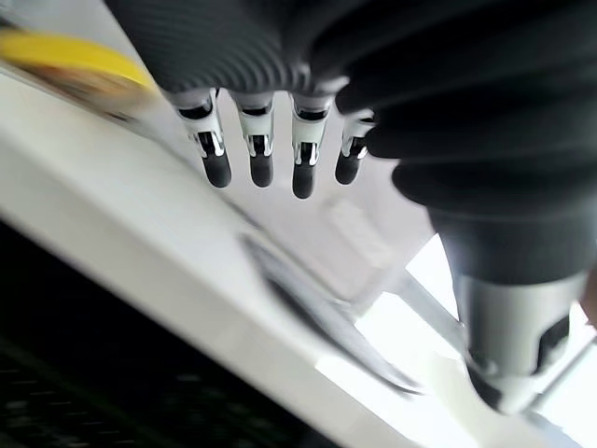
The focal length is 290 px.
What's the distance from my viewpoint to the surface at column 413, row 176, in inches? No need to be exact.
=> about 3 in
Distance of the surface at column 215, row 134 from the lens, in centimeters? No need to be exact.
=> about 12 cm
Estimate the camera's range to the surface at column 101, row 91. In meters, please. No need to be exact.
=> about 0.38 m
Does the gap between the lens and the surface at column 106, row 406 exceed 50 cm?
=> no
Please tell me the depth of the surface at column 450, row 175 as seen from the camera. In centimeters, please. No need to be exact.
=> about 6 cm
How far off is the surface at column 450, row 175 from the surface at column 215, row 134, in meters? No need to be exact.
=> about 0.10 m
